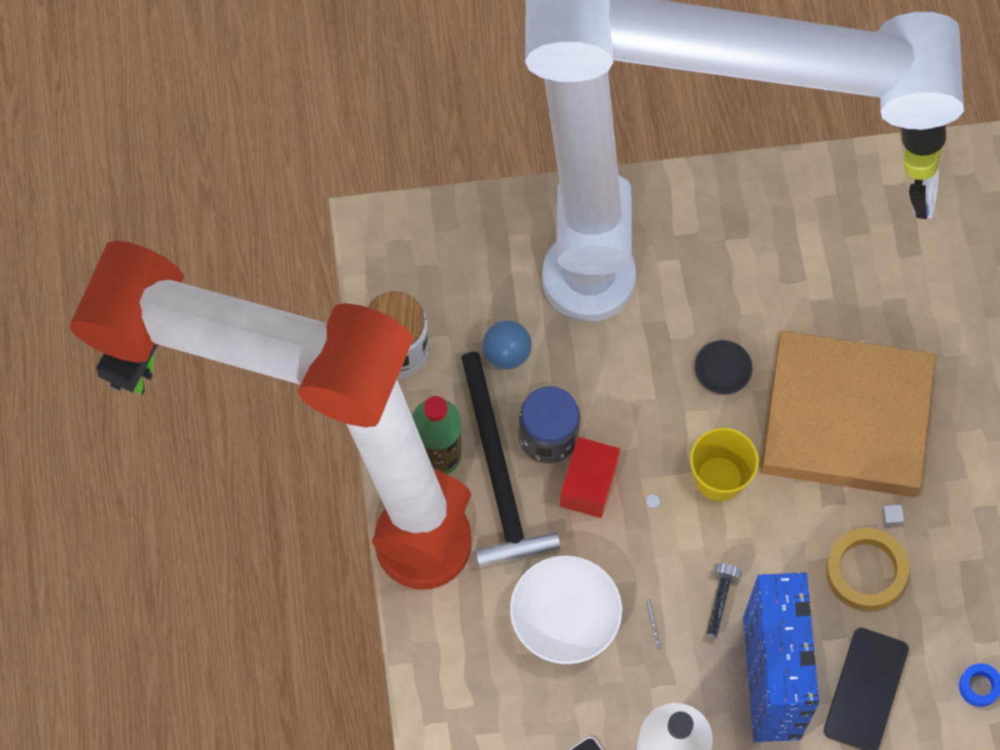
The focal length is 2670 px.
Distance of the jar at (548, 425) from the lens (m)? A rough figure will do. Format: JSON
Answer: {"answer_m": 3.5}
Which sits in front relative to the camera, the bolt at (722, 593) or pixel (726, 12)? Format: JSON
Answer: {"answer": "pixel (726, 12)"}
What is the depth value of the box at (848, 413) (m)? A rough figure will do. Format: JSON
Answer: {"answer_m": 3.6}
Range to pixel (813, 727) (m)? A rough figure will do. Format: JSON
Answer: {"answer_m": 3.5}
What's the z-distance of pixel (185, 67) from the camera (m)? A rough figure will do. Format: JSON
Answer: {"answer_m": 4.7}
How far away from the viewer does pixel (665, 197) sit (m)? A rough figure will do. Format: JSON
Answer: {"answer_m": 3.7}
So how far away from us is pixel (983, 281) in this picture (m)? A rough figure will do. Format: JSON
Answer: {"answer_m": 3.7}
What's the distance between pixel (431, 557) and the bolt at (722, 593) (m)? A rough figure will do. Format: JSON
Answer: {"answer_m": 0.4}
